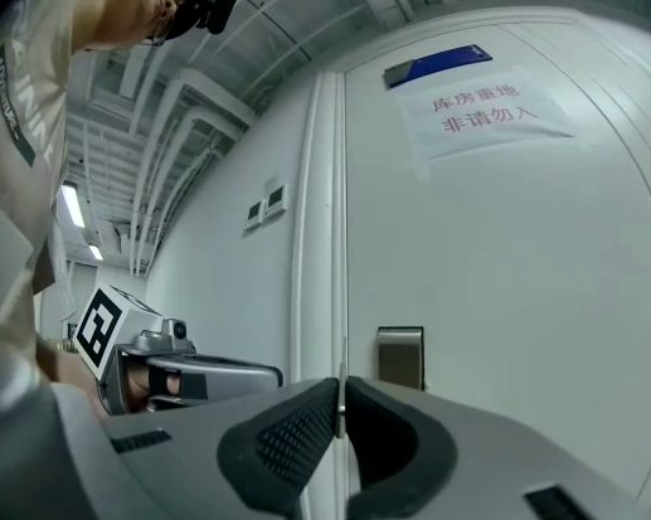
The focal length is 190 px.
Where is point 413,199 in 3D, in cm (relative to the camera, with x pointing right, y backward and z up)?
(14.6, -29.8, 10.5)

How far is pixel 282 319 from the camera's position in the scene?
1.342ft

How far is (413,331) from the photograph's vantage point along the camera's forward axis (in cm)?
23.8

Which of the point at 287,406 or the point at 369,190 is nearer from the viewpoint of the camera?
the point at 287,406

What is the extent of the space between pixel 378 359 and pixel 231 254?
0.609m

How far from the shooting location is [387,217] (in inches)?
12.64

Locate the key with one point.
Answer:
(341, 403)

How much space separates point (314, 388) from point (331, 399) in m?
0.013

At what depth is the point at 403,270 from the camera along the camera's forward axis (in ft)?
0.917

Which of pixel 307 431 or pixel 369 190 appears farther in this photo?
pixel 369 190

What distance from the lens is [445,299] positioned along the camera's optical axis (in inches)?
9.04

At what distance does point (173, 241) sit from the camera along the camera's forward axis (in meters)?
1.770

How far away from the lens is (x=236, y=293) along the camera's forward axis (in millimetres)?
575

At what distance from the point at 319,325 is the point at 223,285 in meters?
0.484

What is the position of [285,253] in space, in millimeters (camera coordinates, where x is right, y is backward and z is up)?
(-98, -460, 16)

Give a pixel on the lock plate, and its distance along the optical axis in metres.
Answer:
[401, 355], 0.236 metres

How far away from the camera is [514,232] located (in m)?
0.190

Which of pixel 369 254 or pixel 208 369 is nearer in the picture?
pixel 208 369

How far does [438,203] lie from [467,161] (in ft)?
0.305
